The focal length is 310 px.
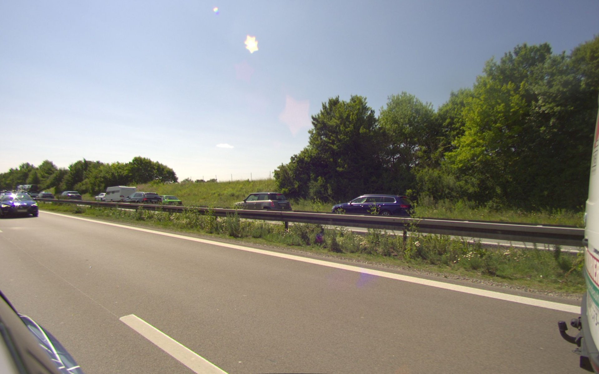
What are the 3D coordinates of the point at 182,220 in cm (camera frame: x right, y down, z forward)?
(-478, 142, 1317)

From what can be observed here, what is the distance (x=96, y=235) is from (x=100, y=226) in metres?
3.35

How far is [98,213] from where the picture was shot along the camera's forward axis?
19.8 m

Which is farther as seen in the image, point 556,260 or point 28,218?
point 28,218

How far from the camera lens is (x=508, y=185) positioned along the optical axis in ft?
81.3

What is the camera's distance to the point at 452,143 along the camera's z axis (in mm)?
32577

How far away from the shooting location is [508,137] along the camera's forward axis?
25.1m

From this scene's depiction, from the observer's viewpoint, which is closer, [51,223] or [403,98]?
[403,98]

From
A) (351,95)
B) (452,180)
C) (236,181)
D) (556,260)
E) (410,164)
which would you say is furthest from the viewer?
(236,181)

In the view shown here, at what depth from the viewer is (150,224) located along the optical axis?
14055 mm

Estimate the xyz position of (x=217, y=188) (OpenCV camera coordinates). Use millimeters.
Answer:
(-13588, 440, 54823)

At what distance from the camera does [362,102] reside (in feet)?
8.53

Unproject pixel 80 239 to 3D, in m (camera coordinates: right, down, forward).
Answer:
(-6.71, 1.63, 9.75)

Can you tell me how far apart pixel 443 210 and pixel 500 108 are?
15.4 metres

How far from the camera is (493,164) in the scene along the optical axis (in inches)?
1032

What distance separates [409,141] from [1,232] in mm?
36164

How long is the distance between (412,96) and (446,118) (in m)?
36.4

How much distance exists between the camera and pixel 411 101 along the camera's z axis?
232 cm

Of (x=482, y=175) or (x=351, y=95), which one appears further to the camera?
(x=482, y=175)

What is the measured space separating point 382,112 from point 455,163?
29.7m

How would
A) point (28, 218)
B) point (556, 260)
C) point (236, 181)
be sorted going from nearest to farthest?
point (556, 260), point (28, 218), point (236, 181)

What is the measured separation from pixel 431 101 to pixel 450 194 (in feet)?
94.6

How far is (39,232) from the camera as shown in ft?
37.2
